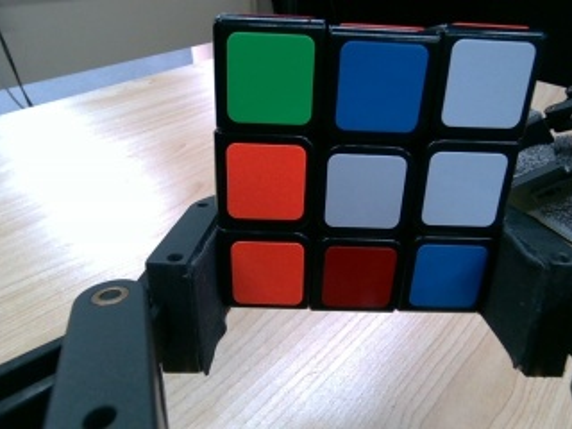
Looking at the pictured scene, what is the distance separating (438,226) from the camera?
8.2cm

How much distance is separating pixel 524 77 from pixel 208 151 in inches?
11.27

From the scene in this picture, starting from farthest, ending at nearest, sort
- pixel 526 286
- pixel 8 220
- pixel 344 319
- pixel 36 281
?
pixel 8 220 > pixel 36 281 > pixel 344 319 > pixel 526 286

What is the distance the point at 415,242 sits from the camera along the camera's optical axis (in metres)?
0.084

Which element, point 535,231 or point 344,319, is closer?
point 535,231

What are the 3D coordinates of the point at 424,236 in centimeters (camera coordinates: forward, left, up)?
(8.3, -3.0, -0.5)

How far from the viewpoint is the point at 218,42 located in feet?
0.240

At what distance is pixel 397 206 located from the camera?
82 mm

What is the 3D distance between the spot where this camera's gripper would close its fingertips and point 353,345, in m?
0.094

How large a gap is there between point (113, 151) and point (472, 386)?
0.315 m

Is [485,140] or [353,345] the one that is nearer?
[485,140]

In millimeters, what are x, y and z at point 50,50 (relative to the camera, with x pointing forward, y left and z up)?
(1316, 774, 541)

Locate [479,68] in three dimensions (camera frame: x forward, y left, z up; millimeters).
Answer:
(72, -37, 28)

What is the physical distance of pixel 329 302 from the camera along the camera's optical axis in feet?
0.297

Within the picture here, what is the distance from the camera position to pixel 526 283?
0.072 m

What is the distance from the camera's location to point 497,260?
8.3cm

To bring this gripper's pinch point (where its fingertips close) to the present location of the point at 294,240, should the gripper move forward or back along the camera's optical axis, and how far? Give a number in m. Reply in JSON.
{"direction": "back", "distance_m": 0.027}

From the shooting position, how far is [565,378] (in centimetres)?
16.8

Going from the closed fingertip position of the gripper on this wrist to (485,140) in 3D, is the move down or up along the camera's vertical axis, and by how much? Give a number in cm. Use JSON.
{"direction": "up", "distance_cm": 2.3}

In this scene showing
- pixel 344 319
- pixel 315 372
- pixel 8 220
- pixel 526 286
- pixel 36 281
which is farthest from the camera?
pixel 8 220

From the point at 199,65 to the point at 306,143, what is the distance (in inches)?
19.02

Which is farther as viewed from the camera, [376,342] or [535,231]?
[376,342]

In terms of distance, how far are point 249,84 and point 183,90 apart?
15.73 inches

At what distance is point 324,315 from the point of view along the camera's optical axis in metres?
0.200

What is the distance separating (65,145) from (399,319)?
1.029 ft

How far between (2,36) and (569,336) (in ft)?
5.180

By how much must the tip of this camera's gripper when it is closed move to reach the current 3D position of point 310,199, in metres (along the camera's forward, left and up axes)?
(-0.030, 0.011, 0.011)
